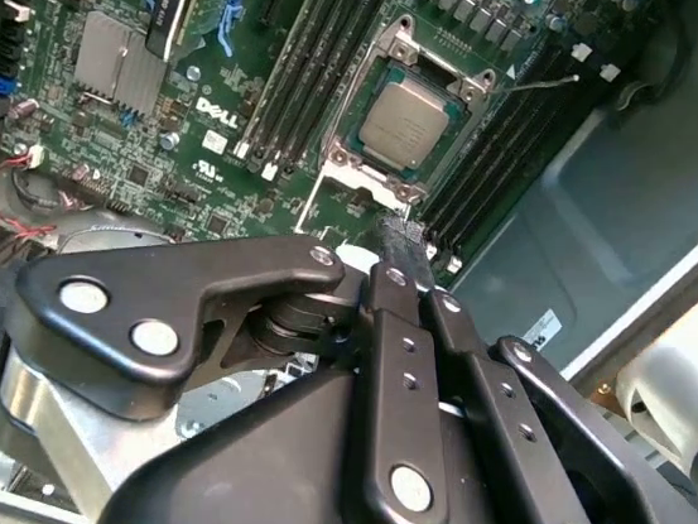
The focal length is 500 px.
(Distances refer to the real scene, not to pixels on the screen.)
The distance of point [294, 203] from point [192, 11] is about 5.6 inches.
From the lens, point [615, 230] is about 9.2 inches away.
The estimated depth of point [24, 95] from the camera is 12.0 inches.
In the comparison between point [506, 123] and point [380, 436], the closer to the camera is point [380, 436].
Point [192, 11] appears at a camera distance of 8.4 inches.
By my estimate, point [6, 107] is 12.0 inches from the camera.
